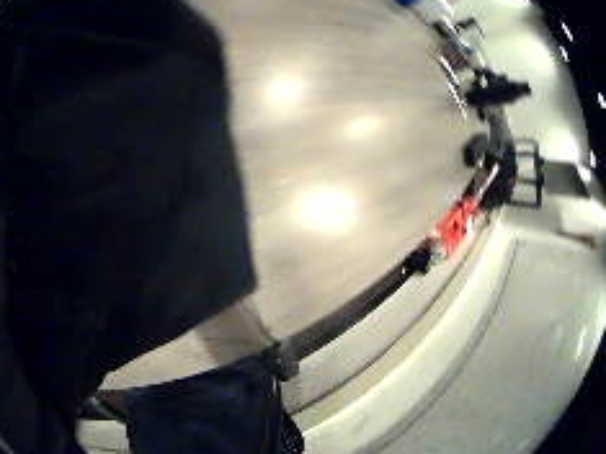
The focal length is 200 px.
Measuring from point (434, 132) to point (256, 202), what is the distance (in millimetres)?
434

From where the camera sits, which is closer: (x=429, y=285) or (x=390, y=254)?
(x=390, y=254)

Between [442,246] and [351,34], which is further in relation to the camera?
[442,246]

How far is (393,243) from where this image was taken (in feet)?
1.09

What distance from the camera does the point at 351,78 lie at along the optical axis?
10.01 inches

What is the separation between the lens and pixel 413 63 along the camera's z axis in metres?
0.34

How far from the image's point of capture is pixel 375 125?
0.928 feet

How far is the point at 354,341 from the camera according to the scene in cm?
109.7

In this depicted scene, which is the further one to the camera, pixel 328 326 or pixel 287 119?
pixel 328 326

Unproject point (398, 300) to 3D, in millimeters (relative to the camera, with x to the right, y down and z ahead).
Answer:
(642, 491, 1257)

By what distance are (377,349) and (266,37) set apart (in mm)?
1298

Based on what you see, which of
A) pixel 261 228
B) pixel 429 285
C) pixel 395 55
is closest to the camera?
pixel 261 228

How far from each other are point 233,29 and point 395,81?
0.30m

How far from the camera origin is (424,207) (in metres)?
0.38

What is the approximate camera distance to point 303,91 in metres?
0.21

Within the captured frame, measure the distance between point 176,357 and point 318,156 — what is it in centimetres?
27.8

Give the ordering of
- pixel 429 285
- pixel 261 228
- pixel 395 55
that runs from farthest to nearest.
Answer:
pixel 429 285 > pixel 395 55 > pixel 261 228

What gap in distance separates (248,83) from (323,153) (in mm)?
120

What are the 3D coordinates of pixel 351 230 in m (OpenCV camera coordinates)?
(0.067, 0.006, 0.274)

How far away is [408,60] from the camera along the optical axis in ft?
1.07

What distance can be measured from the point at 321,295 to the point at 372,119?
0.877ft

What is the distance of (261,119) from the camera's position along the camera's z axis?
0.19 metres

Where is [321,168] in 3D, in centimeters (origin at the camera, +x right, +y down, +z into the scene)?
(2.3, -6.9, 23.6)
